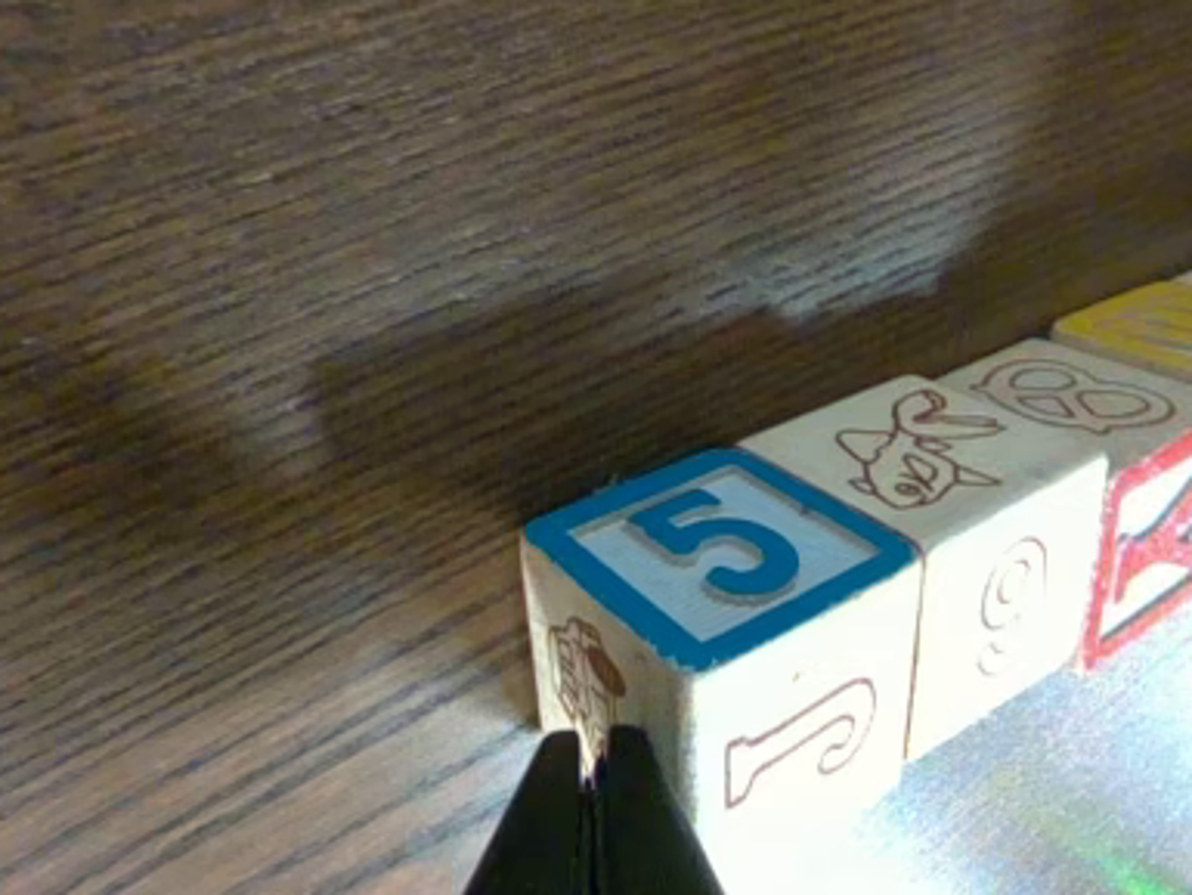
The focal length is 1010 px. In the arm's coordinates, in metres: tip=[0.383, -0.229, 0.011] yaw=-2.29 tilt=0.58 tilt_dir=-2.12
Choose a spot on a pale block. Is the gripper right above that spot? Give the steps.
Pale block: pixel (976, 481)
Spot straight below the gripper: (491, 669)
Gap right in the image ≈ 0.045 m
Gap up in the image ≈ 0.023 m
Image right, in the arm's axes = (cos(yaw), sin(yaw)) = (cos(-2.29), sin(-2.29)) = (-0.659, -0.752)
Image up, in the arm's axes = (-sin(yaw), cos(yaw)) = (0.752, -0.659)
Move = gap right * image right + gap up * image up = 0.045 * (-0.659, -0.752) + 0.023 * (0.752, -0.659) = (-0.012, -0.049) m
Goal = tip + move = (0.383, -0.229) + (-0.012, -0.049) = (0.371, -0.278) m
Distance to move = sqrt((-0.012)^2 + (-0.049)^2) = 0.050 m
Lined up (within 0.02 m)? 0.050 >= 0.02, so no
